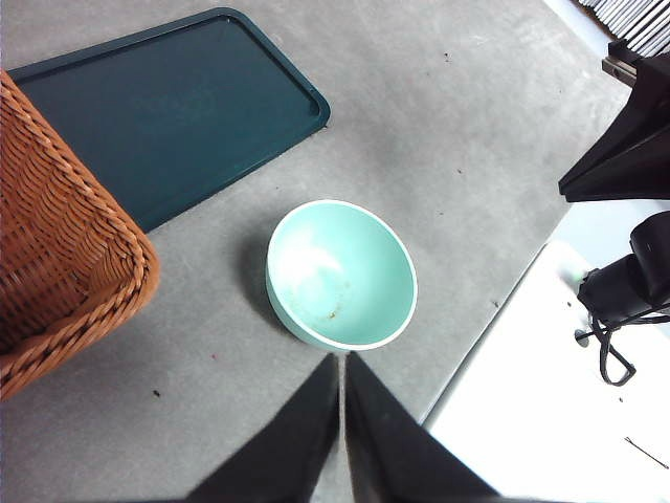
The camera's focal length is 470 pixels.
- Give me the depth of the bowl at column 342, row 275.
1: 41.3 cm 2: 76.5 cm
- 1
- Give me the depth of point column 142, row 437.
1: 29.8 cm 2: 59.3 cm
- 1
- Give me the depth of point column 53, row 102.
1: 60.2 cm 2: 98.0 cm 3: 37.0 cm
- 3
- Give me the depth of point column 299, row 315.
1: 37.6 cm 2: 71.8 cm
- 1
- Give me the depth of point column 214, row 379.
1: 19.3 cm 2: 98.1 cm 3: 57.0 cm 4: 33.1 cm
- 4
- Give me the depth of point column 281, row 174.
1: 13.6 cm 2: 43.6 cm 3: 7.6 cm 4: 24.3 cm
- 2
